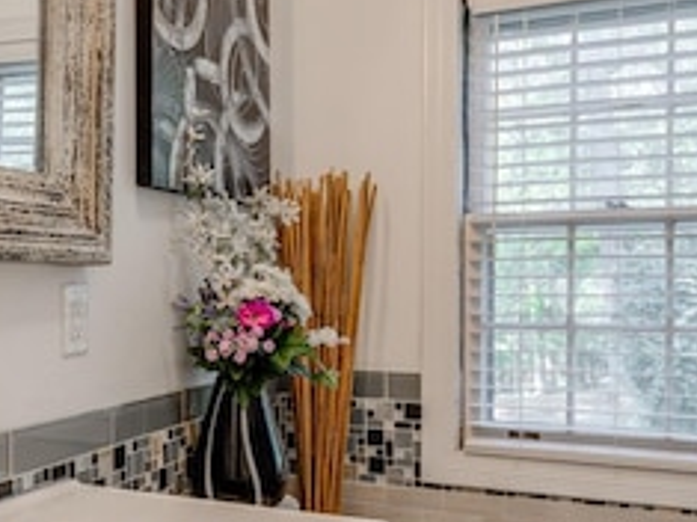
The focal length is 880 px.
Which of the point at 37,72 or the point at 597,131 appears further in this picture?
the point at 597,131

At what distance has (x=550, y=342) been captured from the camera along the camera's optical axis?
231 cm

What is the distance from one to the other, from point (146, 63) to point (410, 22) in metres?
0.89

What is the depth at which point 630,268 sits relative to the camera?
2.27 metres

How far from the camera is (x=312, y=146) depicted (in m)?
2.41

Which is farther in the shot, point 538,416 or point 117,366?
point 538,416

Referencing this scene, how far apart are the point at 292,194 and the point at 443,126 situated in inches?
16.1

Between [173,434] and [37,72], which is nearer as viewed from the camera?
[37,72]

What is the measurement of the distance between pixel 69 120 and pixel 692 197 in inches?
58.6

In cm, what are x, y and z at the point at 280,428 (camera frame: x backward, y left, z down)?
(-209, 17, 40)

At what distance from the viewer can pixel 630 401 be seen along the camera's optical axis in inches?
88.3

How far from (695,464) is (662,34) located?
3.25 feet

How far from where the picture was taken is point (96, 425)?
1532mm

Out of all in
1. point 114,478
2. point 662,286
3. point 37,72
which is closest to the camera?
point 37,72

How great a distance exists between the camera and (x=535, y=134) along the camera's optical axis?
2.34 metres

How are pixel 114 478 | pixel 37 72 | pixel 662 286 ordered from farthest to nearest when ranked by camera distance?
pixel 662 286
pixel 114 478
pixel 37 72

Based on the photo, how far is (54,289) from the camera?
142cm

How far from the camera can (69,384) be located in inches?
57.4

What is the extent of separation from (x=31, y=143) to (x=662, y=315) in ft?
5.10

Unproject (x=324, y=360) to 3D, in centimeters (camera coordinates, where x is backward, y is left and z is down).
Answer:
(-228, 7, 26)

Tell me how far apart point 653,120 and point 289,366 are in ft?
3.55

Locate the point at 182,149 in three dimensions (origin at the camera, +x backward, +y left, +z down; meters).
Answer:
(-1.78, 0.35, -0.23)

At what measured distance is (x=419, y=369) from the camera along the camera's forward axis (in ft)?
7.56
